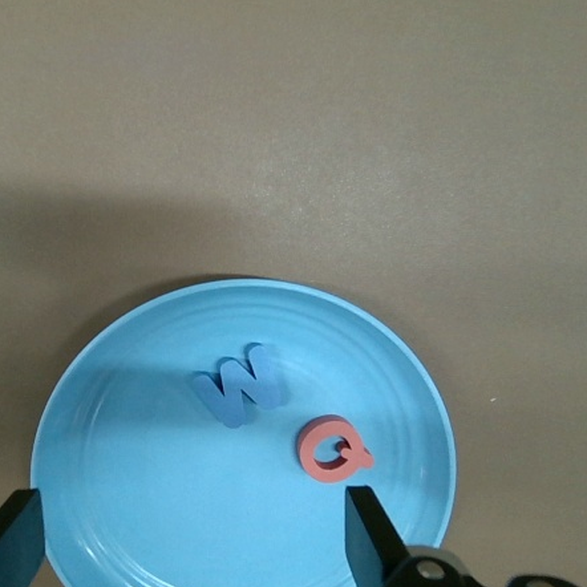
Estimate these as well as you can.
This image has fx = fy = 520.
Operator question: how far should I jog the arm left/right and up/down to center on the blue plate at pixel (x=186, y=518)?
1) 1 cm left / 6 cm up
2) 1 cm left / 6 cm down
2
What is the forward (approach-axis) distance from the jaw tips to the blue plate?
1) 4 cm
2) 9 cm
2
